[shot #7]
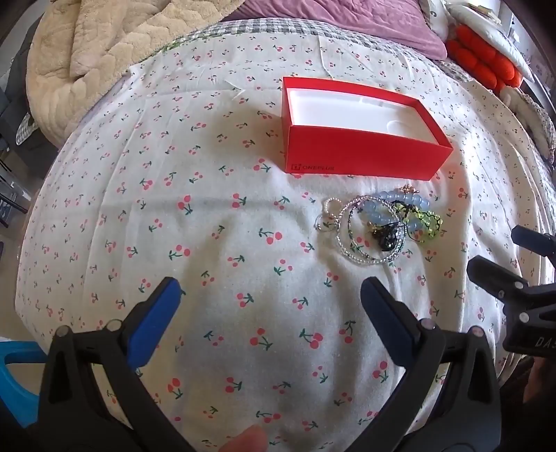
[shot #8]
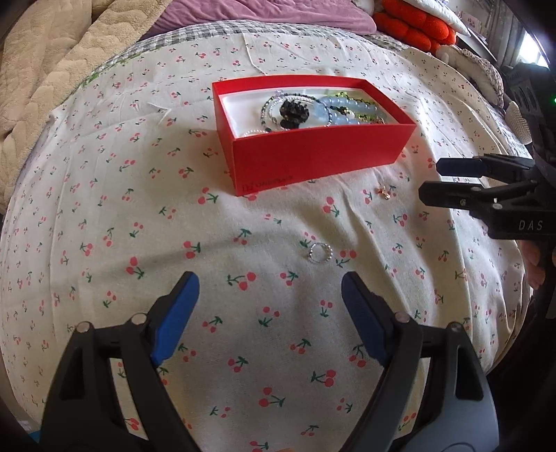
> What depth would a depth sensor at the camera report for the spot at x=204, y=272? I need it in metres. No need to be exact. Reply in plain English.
The camera is separated from the spot at x=204, y=272 by 0.13 m.
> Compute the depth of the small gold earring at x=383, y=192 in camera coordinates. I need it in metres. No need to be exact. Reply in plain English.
From the viewpoint of this photo, the small gold earring at x=383, y=192 is 0.18 m away.
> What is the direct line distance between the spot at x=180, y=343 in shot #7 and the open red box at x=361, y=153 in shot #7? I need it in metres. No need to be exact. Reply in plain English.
distance from the spot at x=180, y=343 in shot #7 to the open red box at x=361, y=153 in shot #7 is roughly 0.22 m
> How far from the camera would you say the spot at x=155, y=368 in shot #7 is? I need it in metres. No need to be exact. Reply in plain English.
The camera sees the spot at x=155, y=368 in shot #7 at a depth of 0.12 m.
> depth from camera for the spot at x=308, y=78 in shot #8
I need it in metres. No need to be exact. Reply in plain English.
Measured from the camera, the spot at x=308, y=78 in shot #8 is 0.18 m away.
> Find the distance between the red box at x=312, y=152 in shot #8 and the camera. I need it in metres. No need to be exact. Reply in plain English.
The red box at x=312, y=152 in shot #8 sits 0.15 m from the camera.
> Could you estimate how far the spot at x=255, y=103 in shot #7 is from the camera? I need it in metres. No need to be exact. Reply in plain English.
Measured from the camera, the spot at x=255, y=103 in shot #7 is 0.24 m away.
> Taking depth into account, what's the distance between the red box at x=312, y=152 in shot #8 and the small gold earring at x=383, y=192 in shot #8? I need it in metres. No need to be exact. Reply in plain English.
A string stretched from the red box at x=312, y=152 in shot #8 to the small gold earring at x=383, y=192 in shot #8 would measure 0.09 m.
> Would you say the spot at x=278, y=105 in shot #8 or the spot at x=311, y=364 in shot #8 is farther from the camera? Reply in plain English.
Ranking the spot at x=278, y=105 in shot #8 and the spot at x=311, y=364 in shot #8 by depth, the farther comes out as the spot at x=278, y=105 in shot #8.
